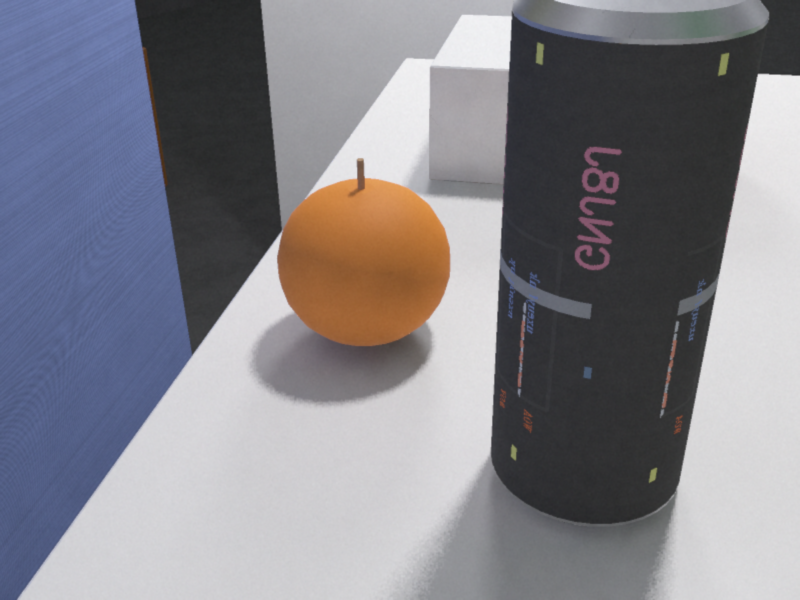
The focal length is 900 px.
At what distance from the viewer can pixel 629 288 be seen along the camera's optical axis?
0.20m

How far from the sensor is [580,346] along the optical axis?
0.21 m

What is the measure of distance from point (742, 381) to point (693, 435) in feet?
0.12

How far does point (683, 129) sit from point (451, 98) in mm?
246

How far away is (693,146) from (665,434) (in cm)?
7.7

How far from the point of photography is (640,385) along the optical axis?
0.691 ft

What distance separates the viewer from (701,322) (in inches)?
8.30

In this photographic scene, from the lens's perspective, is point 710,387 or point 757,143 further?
point 757,143

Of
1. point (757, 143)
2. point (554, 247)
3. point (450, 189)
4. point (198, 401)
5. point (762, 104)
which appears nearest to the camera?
point (554, 247)

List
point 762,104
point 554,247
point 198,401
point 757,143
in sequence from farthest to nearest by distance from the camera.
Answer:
point 762,104 → point 757,143 → point 198,401 → point 554,247

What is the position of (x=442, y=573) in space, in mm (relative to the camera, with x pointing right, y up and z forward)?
(11, -69, 226)

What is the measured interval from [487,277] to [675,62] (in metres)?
0.19

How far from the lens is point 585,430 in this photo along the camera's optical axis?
21.8 centimetres

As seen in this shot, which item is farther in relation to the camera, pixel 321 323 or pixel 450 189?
pixel 450 189

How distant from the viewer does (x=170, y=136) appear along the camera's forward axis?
8.518ft

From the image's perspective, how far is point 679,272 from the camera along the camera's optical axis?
0.20 metres

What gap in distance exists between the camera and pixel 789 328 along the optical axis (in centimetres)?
32.0

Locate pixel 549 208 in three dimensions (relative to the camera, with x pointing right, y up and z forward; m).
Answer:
(0.033, 0.020, 0.195)

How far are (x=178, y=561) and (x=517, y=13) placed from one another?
0.516ft

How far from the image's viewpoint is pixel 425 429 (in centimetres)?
27.5

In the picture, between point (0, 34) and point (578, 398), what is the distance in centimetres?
43.5

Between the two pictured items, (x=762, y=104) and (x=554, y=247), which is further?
(x=762, y=104)

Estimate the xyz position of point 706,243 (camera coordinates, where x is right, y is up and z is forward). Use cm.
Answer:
(6.7, 1.2, 19.7)
